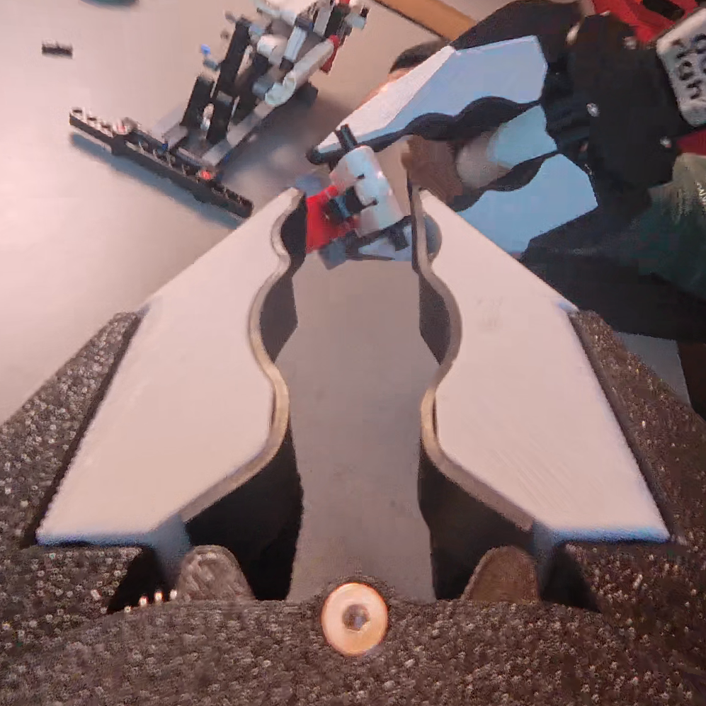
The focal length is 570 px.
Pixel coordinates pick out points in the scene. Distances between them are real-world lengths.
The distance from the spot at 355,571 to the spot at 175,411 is 14 centimeters.
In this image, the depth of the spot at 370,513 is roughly 22 centimeters.
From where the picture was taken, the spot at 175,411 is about 8 centimeters away.
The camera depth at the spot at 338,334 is 27 centimeters.
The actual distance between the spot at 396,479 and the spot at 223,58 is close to 25 centimeters.
